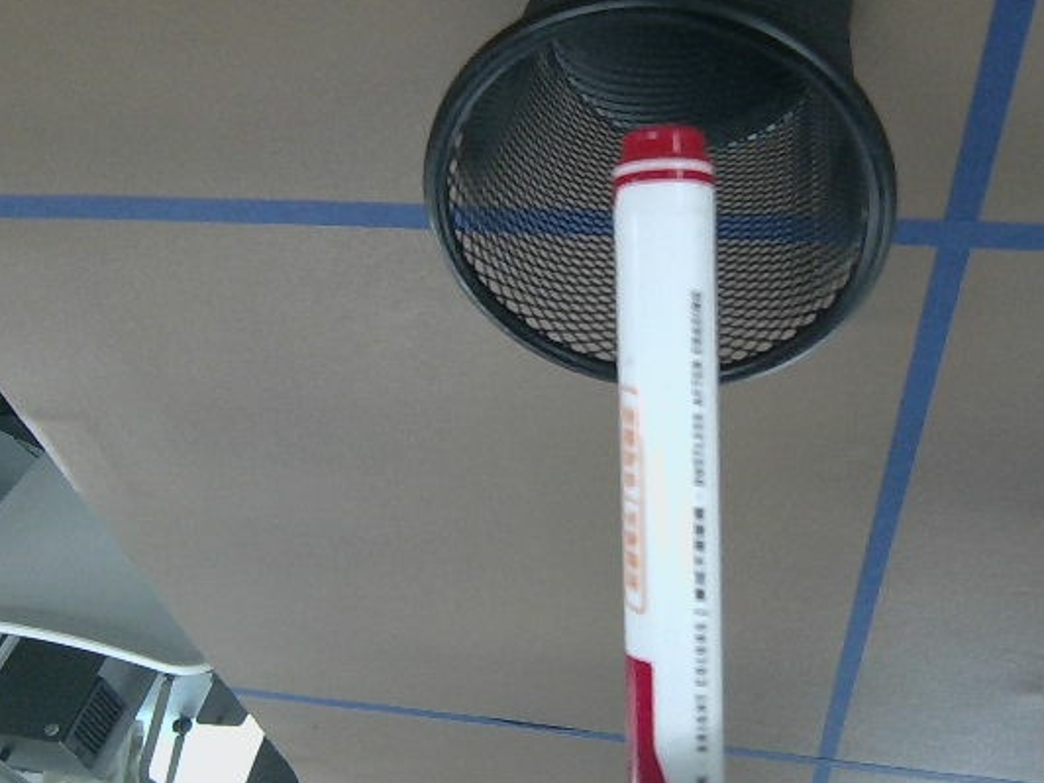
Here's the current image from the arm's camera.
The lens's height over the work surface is 25.0 cm.
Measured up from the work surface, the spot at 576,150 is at 3.6 cm.
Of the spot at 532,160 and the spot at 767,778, the spot at 767,778 is lower.
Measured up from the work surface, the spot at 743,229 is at 5.1 cm.
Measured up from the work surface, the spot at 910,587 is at 0.0 cm.
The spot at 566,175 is 4.5 cm above the work surface.
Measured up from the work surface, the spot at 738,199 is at 4.0 cm.
